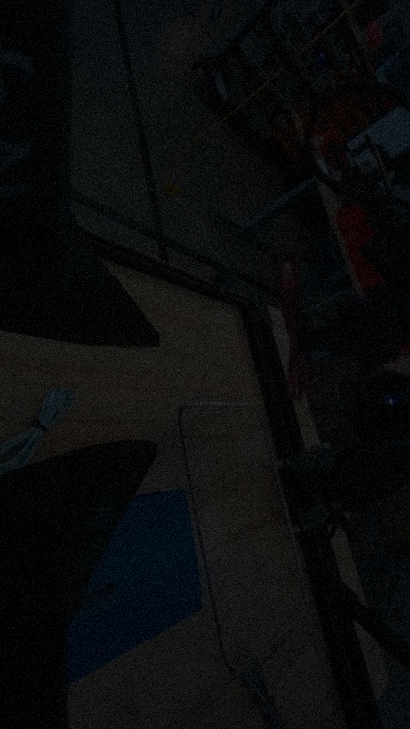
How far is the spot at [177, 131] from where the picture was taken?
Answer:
about 2.91 meters
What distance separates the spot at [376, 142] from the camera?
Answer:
about 4.42 meters
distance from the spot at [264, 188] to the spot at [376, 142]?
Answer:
about 1.65 meters
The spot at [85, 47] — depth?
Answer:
about 2.34 meters
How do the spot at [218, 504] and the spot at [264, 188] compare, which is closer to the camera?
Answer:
the spot at [218, 504]
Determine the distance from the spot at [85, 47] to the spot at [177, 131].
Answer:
about 0.81 meters
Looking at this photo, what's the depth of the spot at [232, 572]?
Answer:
about 0.48 meters
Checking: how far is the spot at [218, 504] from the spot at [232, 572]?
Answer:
about 0.09 meters
